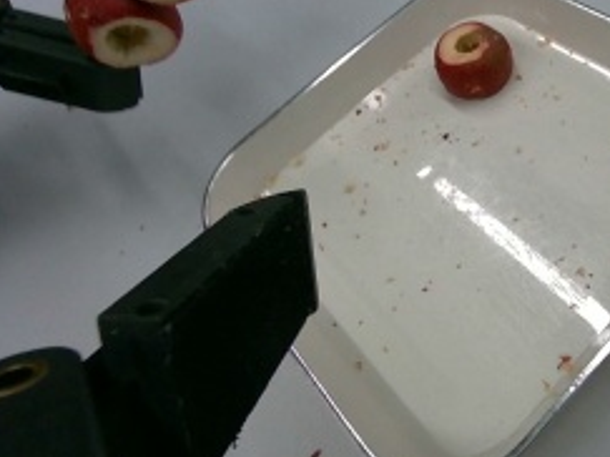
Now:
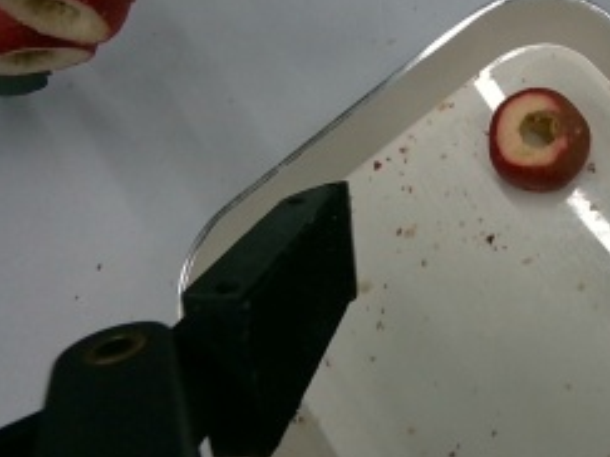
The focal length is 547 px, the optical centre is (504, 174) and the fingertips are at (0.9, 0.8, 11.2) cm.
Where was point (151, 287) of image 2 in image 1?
[182, 232]
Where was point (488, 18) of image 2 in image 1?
out of view
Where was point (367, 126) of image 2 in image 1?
[344, 83]
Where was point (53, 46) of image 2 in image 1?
[148, 17]
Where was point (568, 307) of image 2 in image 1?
[510, 166]
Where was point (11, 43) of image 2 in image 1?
[116, 13]
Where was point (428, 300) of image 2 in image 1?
[400, 186]
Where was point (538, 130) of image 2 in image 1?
[468, 44]
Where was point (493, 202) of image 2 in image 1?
[446, 113]
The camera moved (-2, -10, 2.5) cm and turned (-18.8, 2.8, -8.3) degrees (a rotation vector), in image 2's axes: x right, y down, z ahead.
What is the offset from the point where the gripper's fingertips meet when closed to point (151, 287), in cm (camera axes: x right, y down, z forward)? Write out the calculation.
Match in image 1: (182, 232)
Lens distortion: small
With the camera's turn undone = (182, 232) rotated by (18.8, -2.8, 8.3) degrees = (141, -3)
Shift in y = -3 - 287 = -290 px
Pixels from centre = -3 - 174 = -177 px
Depth = (focal length * move down - pixels from centre * move ahead) / shift = (547 * (-10) - (-177) * 2.5) / (-290) = (-5470 - (-442.5)) / (-290) = -5027.5 / (-290) = 17.3 cm
Right of the camera = (x - centre x) * depth / focal length = (151 - 504) * 17.3 / 547 = -11.2 cm
Down from the camera = (y - centre y) * depth / focal length = (287 - 174) * 17.3 / 547 = 3.6 cm
From the fingertips = (right, down, depth) - fingertips = (-11.2, 3.6, 17.3) - (0.9, 0.8, 11.2) = (-12.1, 2.8, 6.1) cm
Is that point where the fingertips would close? no
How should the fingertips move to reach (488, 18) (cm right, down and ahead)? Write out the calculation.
Match in image 1: out of view, so can't triangulate
Depth by eye ~ 16.5 cm
Right of the camera = (x - centre x) * depth / focal length = (488 - 504) * 16.5 / 547 = -0.5 cm
Down from the camera = (y - centre y) * depth / focal length = (18 - 174) * 16.5 / 547 = -4.7 cm
From the fingertips = (right, down, depth) - fingertips = (-0.5, -4.7, 16.5) - (0.9, 0.8, 11.2) = (-1.4, -5.5, 5.3) cm
Is that point where the fingertips would close? no
